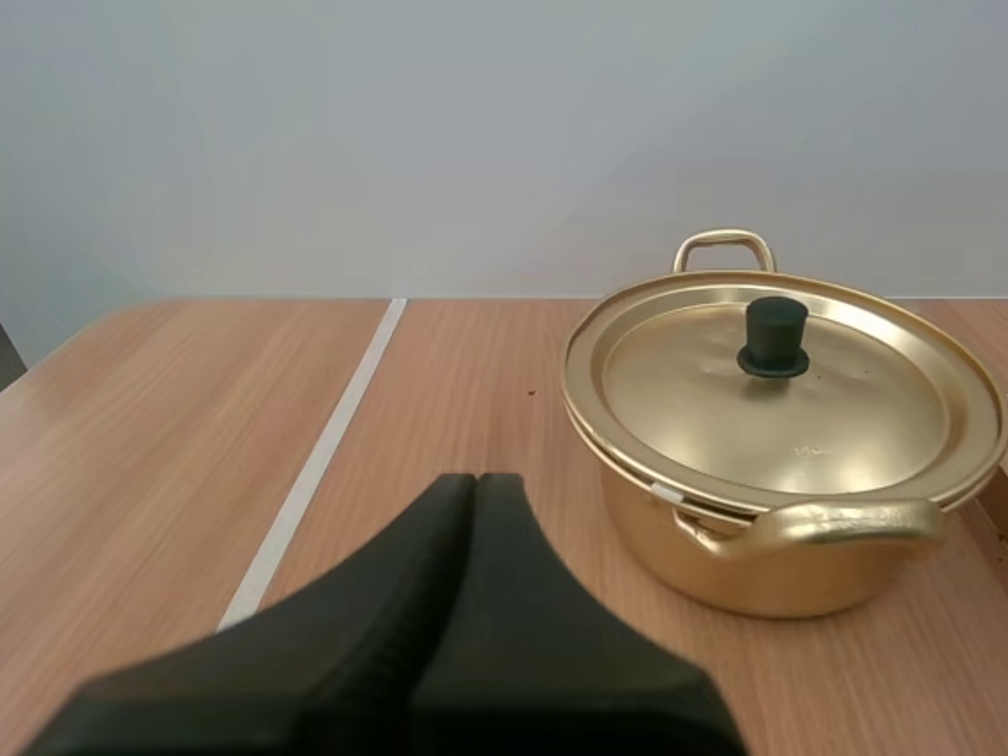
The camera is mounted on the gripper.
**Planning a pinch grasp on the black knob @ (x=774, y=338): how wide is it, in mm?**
That'd be about 21 mm.

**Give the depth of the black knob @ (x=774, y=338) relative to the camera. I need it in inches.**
The depth is 10 in.

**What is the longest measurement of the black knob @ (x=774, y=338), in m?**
Approximately 0.03 m.

